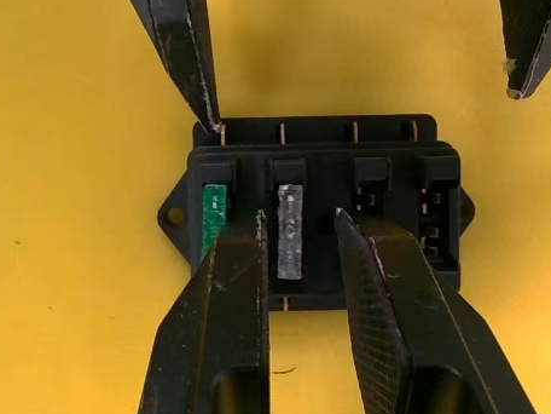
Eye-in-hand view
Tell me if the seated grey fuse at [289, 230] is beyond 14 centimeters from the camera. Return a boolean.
False
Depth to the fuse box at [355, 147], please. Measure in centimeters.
11.9 centimeters.
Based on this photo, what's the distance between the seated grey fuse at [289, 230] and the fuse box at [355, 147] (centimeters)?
2.8 centimeters.
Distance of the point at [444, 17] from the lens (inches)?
5.4 inches.
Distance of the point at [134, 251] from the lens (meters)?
0.124 meters.
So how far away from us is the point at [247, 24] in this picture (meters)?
0.135 meters.
